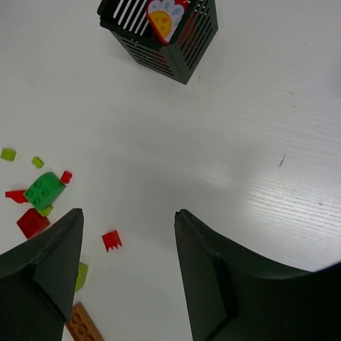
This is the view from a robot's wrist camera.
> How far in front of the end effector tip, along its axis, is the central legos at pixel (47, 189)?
14.9cm or so.
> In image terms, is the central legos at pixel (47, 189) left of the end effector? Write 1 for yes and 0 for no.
1
